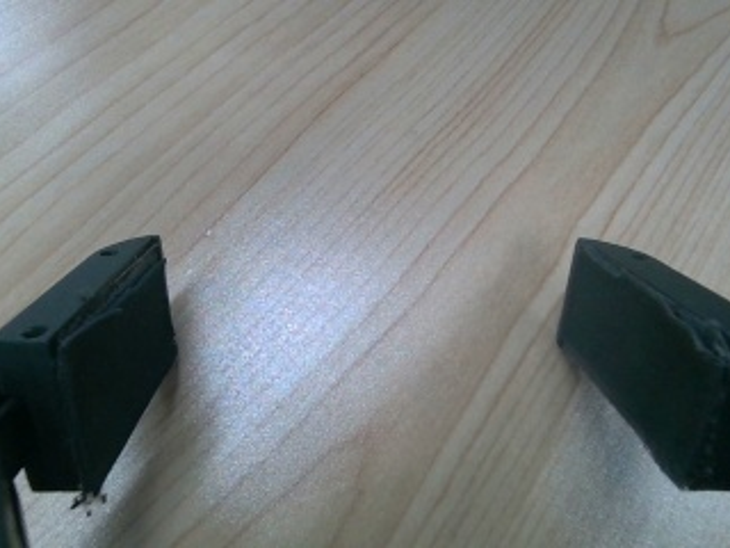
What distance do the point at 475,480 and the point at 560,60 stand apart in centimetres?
11.4

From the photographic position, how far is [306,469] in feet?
0.300

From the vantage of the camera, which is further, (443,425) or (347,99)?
(347,99)

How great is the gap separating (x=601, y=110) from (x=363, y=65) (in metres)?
0.064

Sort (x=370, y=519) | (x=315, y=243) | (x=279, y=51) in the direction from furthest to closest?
1. (x=279, y=51)
2. (x=315, y=243)
3. (x=370, y=519)

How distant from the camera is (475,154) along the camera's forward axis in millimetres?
125

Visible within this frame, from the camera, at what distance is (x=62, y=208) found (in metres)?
0.110

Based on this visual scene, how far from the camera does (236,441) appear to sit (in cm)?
9.2

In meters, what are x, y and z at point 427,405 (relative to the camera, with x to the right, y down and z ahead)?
(0.012, 0.026, 0.098)

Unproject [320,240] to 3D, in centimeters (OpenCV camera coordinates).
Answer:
(-1.0, -0.7, 11.2)

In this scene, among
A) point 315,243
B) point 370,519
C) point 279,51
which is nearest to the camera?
point 370,519

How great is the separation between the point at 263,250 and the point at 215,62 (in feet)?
0.194

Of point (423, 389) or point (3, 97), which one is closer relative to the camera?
point (423, 389)

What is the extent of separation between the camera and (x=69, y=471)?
62 mm

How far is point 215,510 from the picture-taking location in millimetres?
87

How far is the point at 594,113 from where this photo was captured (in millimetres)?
133

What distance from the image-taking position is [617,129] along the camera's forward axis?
131 millimetres

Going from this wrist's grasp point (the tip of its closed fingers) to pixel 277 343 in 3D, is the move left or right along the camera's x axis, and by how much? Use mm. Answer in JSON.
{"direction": "left", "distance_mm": 21}

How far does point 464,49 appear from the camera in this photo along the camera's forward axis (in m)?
0.140

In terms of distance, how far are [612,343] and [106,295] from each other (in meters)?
0.077

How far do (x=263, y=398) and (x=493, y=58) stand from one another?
0.360 feet

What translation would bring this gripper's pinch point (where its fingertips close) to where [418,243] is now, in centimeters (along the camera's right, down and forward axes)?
(0.9, -0.9, 0.1)

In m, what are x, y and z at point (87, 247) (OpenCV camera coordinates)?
(-0.062, -0.006, 0.107)

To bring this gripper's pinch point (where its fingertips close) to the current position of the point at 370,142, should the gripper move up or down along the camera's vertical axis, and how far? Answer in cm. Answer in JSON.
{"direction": "up", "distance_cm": 3.5}

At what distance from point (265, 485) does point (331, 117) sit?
0.287 feet

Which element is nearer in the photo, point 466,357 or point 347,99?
point 466,357

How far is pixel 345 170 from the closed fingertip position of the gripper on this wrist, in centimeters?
2.9
